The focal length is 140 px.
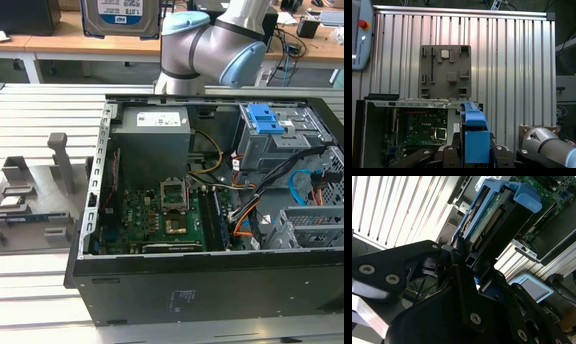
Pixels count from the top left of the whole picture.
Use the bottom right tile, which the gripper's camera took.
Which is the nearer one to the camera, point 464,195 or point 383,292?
point 383,292

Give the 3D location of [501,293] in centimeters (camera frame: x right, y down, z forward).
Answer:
(2.6, 2.4, 9.7)

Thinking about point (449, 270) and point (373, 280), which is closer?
point (373, 280)

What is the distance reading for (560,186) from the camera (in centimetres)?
45.4

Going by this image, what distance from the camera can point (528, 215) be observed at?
0.353 ft

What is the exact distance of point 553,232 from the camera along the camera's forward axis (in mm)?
467

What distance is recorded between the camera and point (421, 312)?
6.2 cm

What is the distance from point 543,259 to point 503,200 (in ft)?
1.293

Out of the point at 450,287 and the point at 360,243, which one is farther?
the point at 360,243

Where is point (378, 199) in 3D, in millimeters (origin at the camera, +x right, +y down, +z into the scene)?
(-325, -230, 527)

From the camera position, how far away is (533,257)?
42.7 centimetres

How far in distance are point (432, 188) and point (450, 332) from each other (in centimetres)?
53.3

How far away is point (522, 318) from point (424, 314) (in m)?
0.056

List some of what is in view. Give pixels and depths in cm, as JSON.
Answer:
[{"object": "disk", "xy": [486, 221], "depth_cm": 12.5}]

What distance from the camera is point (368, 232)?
0.608 metres

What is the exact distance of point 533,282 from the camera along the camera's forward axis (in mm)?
663

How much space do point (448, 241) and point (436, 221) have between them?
94 mm

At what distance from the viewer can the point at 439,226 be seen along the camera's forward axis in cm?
57.4
